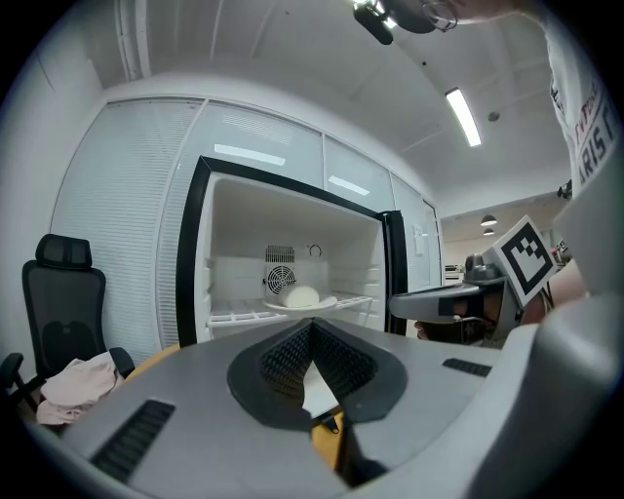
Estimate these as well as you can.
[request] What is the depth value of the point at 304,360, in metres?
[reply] Approximately 0.090 m
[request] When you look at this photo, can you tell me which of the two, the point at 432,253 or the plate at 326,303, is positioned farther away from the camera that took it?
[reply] The point at 432,253
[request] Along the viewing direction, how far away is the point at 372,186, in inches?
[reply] Approximately 58.6 in
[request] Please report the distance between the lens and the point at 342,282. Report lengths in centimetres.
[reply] Approximately 43.8 cm
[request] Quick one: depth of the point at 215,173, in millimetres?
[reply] Approximately 157 mm
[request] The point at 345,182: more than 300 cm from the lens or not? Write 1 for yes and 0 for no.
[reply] 0
